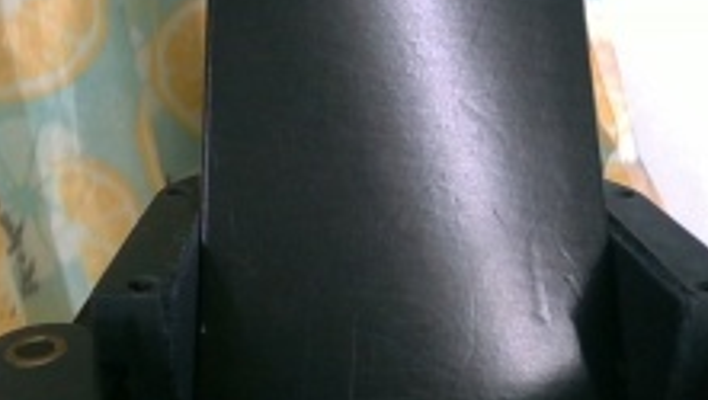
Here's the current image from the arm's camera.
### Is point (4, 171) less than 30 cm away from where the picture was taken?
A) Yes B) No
A)

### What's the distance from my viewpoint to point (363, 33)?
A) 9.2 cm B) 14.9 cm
A)

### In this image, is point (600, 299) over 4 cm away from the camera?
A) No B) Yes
B)

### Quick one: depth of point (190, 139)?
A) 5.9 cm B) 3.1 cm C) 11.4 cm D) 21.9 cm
D)

